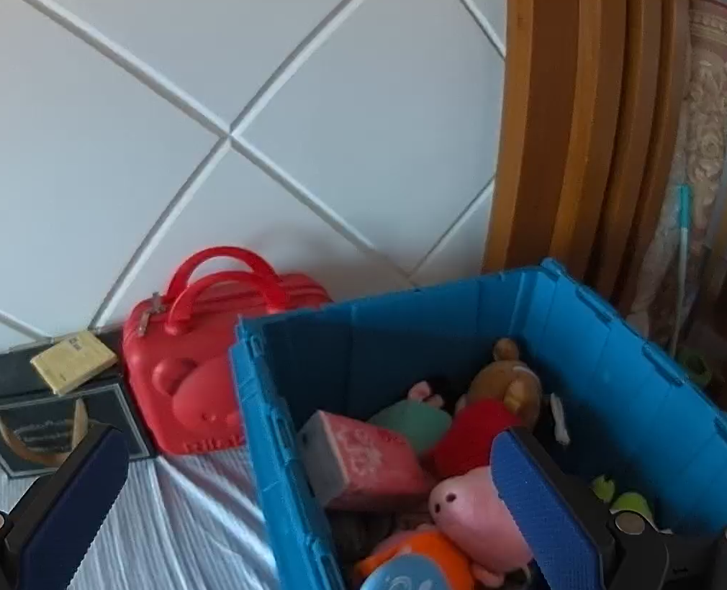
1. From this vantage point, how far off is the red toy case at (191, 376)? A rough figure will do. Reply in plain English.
Seen from the camera, the red toy case at (191, 376) lies at a depth of 53 centimeters.
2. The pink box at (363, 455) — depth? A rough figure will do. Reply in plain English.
The range from the camera to the pink box at (363, 455) is 39 centimeters.
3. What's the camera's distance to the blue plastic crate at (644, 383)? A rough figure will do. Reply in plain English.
The blue plastic crate at (644, 383) sits 41 centimeters from the camera.
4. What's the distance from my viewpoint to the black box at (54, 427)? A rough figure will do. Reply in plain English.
Relative to the camera, the black box at (54, 427) sits at a depth of 51 centimeters.
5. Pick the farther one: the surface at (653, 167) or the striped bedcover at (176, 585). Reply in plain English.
Of the surface at (653, 167) and the striped bedcover at (176, 585), the one sitting further away is the surface at (653, 167).
